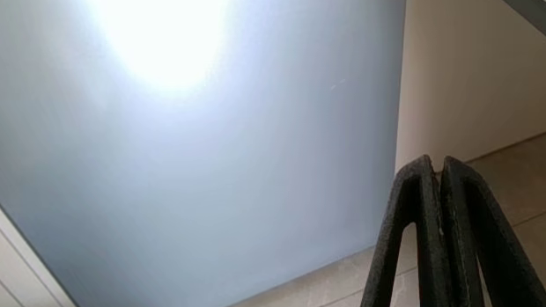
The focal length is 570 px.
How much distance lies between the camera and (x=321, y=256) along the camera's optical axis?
3.804ft

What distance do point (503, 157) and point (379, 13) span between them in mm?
719

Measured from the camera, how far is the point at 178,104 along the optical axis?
2.641ft

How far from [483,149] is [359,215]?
35.8cm

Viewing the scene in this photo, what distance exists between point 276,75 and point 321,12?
10.8 centimetres

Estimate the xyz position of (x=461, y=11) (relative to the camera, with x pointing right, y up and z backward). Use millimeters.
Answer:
(322, 243, -942)

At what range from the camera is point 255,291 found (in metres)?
1.156

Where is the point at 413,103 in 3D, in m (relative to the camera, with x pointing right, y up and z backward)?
(0.266, 0.096, -1.050)

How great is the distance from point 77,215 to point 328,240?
468 mm

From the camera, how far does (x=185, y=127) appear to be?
2.742ft

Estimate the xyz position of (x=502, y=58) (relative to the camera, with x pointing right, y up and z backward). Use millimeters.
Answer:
(447, 188, -1058)

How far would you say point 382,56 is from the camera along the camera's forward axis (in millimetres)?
866

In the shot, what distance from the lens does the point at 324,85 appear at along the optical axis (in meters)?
0.866

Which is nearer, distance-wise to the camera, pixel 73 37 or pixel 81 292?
pixel 73 37

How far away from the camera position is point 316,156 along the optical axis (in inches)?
37.80

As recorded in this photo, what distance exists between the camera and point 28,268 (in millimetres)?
1010

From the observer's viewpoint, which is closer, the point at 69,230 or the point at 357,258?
the point at 69,230

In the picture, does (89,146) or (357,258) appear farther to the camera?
(357,258)

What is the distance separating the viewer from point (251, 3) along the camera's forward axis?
2.437ft

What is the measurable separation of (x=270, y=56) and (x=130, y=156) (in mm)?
237

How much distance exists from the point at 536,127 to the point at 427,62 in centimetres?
44.9
